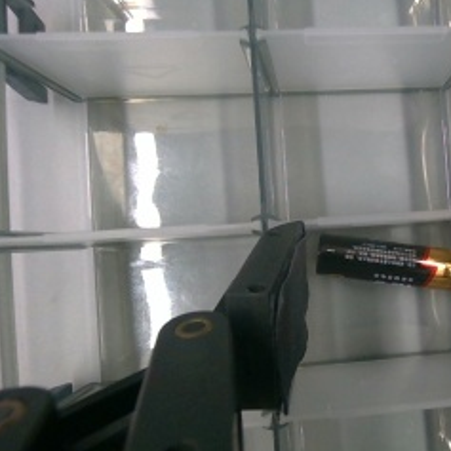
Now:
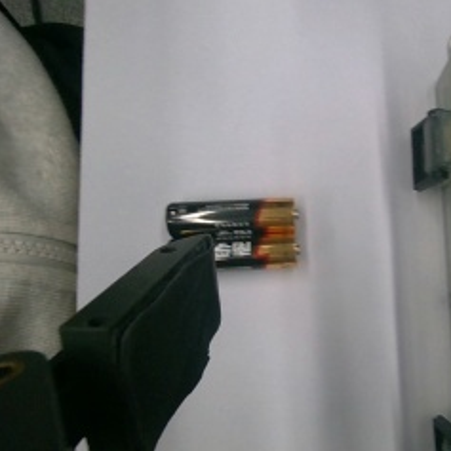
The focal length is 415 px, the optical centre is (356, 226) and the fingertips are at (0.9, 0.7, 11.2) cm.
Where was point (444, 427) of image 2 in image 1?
[61, 394]
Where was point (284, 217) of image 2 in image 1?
out of view
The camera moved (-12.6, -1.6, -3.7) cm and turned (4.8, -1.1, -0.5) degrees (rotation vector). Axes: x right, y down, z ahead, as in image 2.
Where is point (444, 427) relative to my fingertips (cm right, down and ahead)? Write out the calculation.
In image 1: (61, 394)
Lens distortion: small
Corrected for the turn = (61, 394) rotated by (-4.8, 1.1, 0.5) degrees = (60, 431)
Shift in x = 60 - 444 = -384 px
Pixels from centre = 60 - 356 = -296 px
Depth = (focal length * move right - pixels from centre * move ahead) / shift = (415 * (-12.6) - (-296) * (-3.7)) / (-384) = (-5229 - 1095.2) / (-384) = -6324.2 / (-384) = 16.5 cm
Right of the camera = (x - centre x) * depth / focal length = (444 - 356) * 16.5 / 415 = 3.5 cm
Down from the camera = (y - centre y) * depth / focal length = (427 - 226) * 16.5 / 415 = 8.0 cm
Offset = (right, down, depth) - fingertips = (3.5, 8.0, 16.5) - (0.9, 0.7, 11.2) = (2.6, 7.3, 5.3) cm
Would closing now pinch that exact spot? no
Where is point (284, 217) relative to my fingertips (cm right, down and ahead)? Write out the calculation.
In image 1: out of view, so can't triangulate
Depth by eye: about 16.1 cm
Right of the camera = (x - centre x) * depth / focal length = (284 - 356) * 16.1 / 415 = -2.8 cm
Down from the camera = (y - centre y) * depth / focal length = (217 - 226) * 16.1 / 415 = -0.3 cm
Offset = (right, down, depth) - fingertips = (-2.8, -0.3, 16.1) - (0.9, 0.7, 11.2) = (-3.7, -1.0, 4.9) cm
Would closing now pinch that exact spot? no
